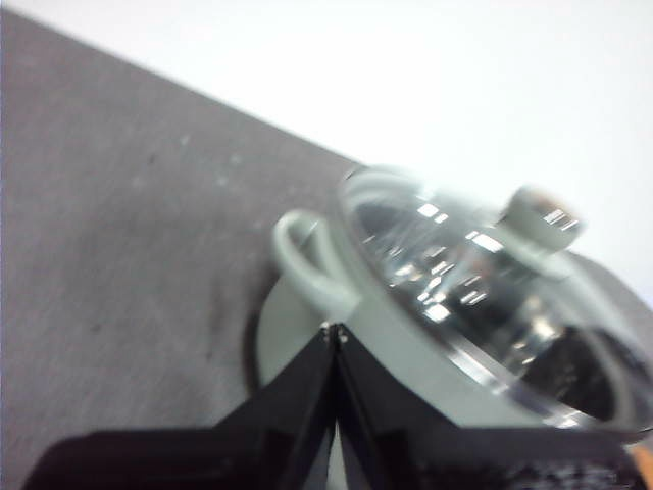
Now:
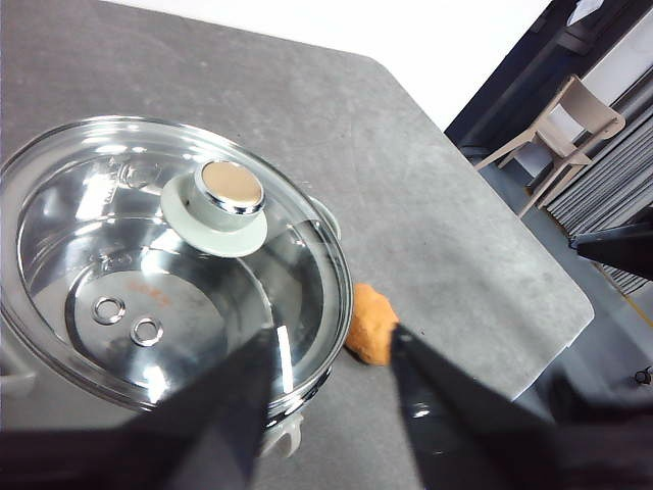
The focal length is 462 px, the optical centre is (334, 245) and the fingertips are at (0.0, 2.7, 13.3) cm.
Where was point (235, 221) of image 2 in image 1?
[550, 234]
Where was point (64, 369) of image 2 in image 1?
[400, 297]
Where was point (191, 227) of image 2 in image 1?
[507, 235]
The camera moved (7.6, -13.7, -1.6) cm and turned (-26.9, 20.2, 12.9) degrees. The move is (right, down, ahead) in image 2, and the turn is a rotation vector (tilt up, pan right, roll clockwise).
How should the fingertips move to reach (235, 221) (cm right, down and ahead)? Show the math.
In image 1: (550, 234)
Lens distortion: small
Without the rotation = (550, 234) rotated by (26.9, -20.2, -12.9) degrees = (355, -25)
Parallax in y = -25 - 221 = -246 px
Pixels from centre = -25 - 245 = -270 px
Depth = (focal length × move down - pixels from centre × move ahead) / parallax = (462 × (-13.7) - (-270) × (-1.6)) / (-246) = (-6329.4 - 432) / (-246) = -6761.4 / (-246) = 27.5 cm
Right of the camera = (x - centre x) × depth / focal length = (235 - 334) × 27.5 / 462 = -5.9 cm
Down from the camera = (y - centre y) × depth / focal length = (221 - 245) × 27.5 / 462 = -1.4 cm
From the fingertips = (right, down, depth) - fingertips = (-5.9, -1.4, 27.5) - (0.0, 2.7, 13.3) = (-5.9, -4.1, 14.2) cm
Between the fingers? no
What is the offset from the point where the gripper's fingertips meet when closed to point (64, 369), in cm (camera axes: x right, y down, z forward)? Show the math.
In image 1: (400, 297)
Lens distortion: small
Without the rotation = (400, 297) rotated by (26.9, -20.2, -12.9) degrees = (217, 73)
Parallax in y = 73 - 369 = -296 px
Pixels from centre = 73 - 245 = -172 px
Depth = (focal length × move down - pixels from centre × move ahead) / parallax = (462 × (-13.7) - (-172) × (-1.6)) / (-296) = (-6329.4 - 275.2) / (-296) = -6604.6 / (-296) = 22.3 cm
Right of the camera ≈ -12.9 cm
Down from the camera ≈ 5.9 cm
From the fingertips = (right, down, depth) - fingertips = (-12.9, 5.9, 22.3) - (0.0, 2.7, 13.3) = (-12.9, 3.2, 9.0) cm
Between the fingers? no
